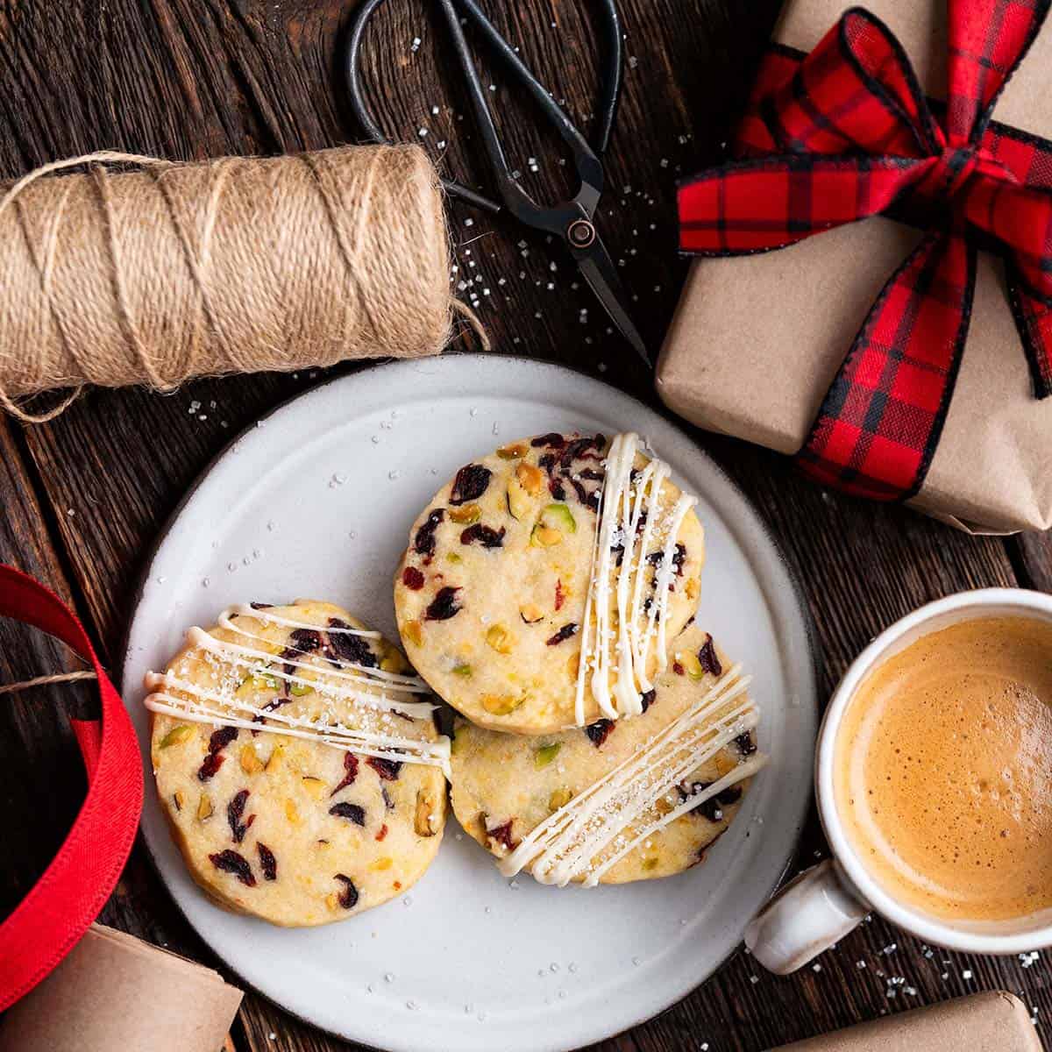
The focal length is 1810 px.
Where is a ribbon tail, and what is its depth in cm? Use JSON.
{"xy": [898, 378], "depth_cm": 38.1}
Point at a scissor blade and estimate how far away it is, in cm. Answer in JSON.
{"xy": [610, 293], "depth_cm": 40.9}
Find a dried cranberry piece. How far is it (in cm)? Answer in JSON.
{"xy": [712, 801], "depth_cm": 40.3}
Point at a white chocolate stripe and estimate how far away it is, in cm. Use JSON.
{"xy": [293, 732], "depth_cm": 39.0}
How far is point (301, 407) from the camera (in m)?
0.41
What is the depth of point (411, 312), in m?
0.39
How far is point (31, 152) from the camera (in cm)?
41.0
